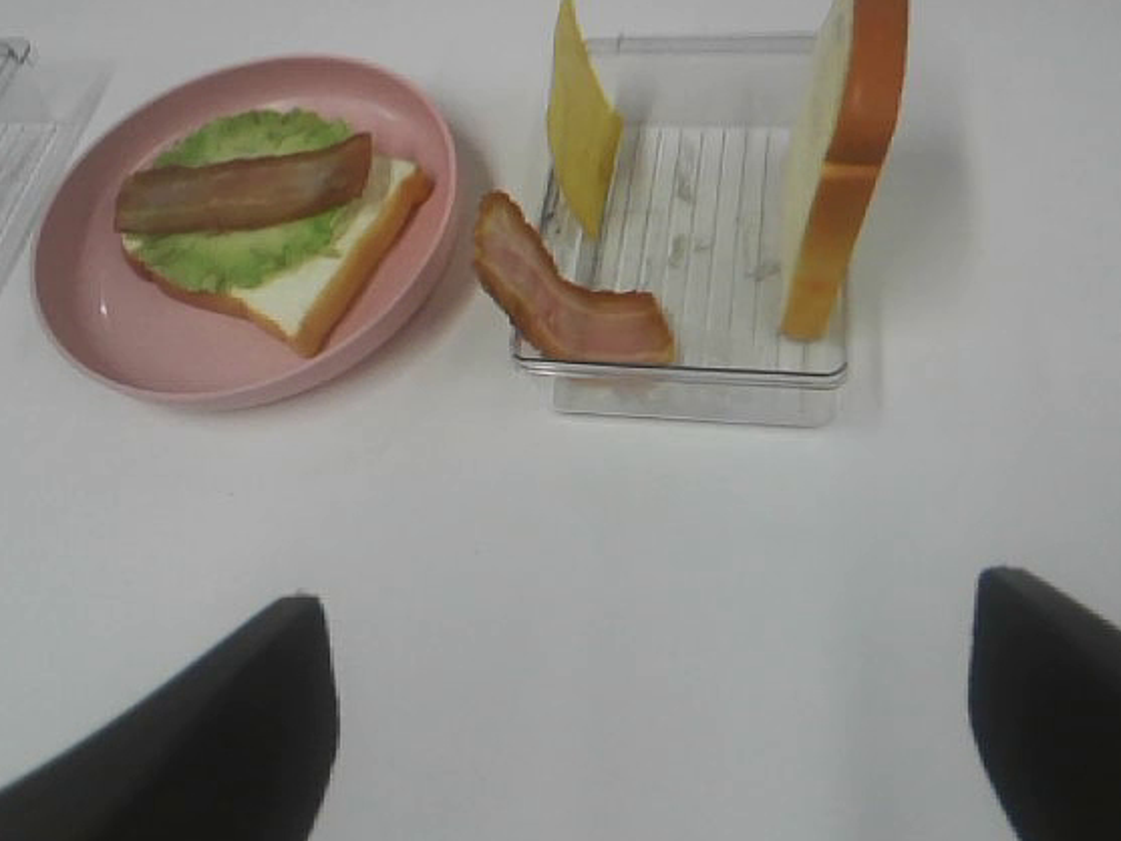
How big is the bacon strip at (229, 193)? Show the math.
Actual size ≈ 12.4 cm
Edge pixels: (115, 213), (367, 170)
Size in pixels = √((367 − 115)² + (213 − 170)²) = 256 px
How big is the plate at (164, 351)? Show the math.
Actual size ≈ 19.9 cm
Edge pixels: (40, 313), (452, 158)
Size in pixels = √((452 − 40)² + (313 − 158)²) = 440 px
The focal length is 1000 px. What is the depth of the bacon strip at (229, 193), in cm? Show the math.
Distance from the camera = focal length × actual size / size in pixels = 1000 × 12.4 / 256 = 48.4 cm
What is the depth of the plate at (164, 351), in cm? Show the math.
Distance from the camera = focal length × actual size / size in pixels = 1000 × 19.9 / 440 = 45.2 cm
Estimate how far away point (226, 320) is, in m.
0.476
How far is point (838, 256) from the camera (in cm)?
38.2
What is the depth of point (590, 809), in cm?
35.2
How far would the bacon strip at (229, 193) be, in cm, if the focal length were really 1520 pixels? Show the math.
Distance from the camera = focal length × actual size / size in pixels = 1520 × 12.4 / 256 = 73.6 cm
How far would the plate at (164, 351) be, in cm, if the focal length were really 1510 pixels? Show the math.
Distance from the camera = focal length × actual size / size in pixels = 1510 × 19.9 / 440 = 68.3 cm
